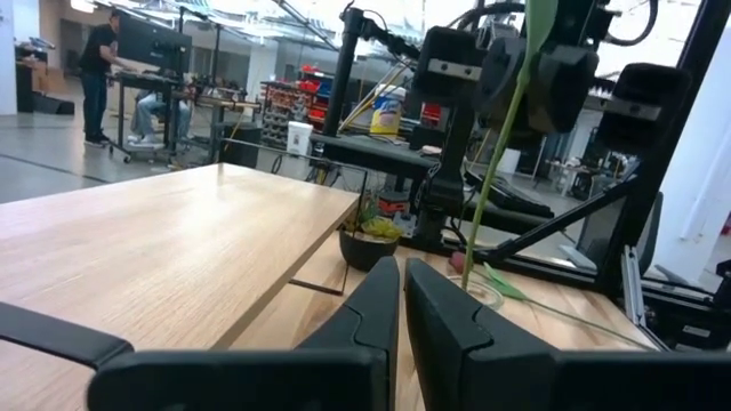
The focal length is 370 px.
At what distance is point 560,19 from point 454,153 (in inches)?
16.39

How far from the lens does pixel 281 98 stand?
3972 millimetres

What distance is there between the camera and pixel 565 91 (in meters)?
0.23

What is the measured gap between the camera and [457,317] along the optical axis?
6.9 cm

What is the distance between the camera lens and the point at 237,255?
0.786ft

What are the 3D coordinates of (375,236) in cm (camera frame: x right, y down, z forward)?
(1.1, 4.8, 63.6)

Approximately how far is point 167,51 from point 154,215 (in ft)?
12.60

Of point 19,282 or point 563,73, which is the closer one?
point 19,282

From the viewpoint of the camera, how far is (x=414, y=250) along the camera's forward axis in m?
0.74

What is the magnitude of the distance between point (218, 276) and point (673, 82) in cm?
31.8

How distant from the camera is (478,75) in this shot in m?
0.30

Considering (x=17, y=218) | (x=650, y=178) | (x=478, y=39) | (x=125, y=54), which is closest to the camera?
(x=17, y=218)

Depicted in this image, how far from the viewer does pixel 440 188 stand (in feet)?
2.35

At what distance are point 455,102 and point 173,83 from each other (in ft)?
12.67

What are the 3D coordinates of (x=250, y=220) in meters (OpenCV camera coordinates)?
(-0.097, 0.010, 0.304)

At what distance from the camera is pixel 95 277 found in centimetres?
18.3
